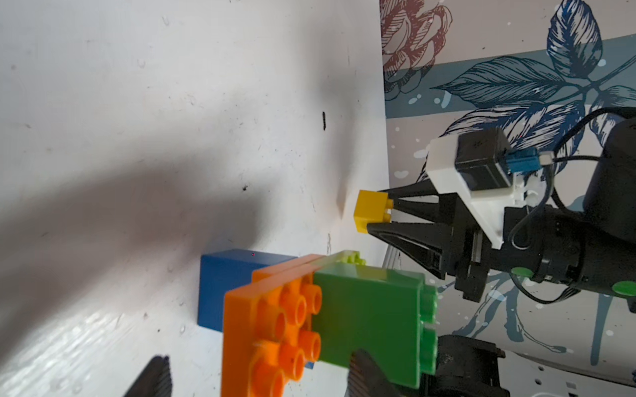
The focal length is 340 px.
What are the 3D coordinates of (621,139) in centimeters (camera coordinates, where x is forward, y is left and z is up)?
(27.1, -20.3, 3.9)

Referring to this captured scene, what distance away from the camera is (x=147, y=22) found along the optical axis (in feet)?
0.387

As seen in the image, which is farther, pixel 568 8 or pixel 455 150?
pixel 568 8

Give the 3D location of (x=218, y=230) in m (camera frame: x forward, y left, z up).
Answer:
(0.169, 0.052, -0.015)

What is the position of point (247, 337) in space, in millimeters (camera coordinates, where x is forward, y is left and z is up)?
(93, 20, -35)

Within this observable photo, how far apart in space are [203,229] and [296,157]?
0.387ft

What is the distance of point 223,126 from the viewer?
0.554 feet

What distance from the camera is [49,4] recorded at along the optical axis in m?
0.083

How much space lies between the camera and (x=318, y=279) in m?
0.134

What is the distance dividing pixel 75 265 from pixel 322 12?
0.294 meters

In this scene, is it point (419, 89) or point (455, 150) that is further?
point (419, 89)

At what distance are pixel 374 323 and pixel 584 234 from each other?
0.240 meters

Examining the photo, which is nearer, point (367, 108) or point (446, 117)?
point (367, 108)

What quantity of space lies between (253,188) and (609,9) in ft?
2.084

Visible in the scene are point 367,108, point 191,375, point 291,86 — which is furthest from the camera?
point 367,108

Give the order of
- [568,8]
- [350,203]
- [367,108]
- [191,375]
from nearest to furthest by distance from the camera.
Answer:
1. [191,375]
2. [350,203]
3. [367,108]
4. [568,8]

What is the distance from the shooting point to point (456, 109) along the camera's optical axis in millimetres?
670

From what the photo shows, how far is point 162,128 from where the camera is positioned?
12.8cm

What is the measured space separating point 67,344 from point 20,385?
15mm

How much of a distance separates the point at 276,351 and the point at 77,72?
4.02 inches

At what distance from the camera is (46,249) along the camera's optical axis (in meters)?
0.088

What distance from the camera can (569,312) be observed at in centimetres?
75.8

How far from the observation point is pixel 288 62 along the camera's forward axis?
243 millimetres
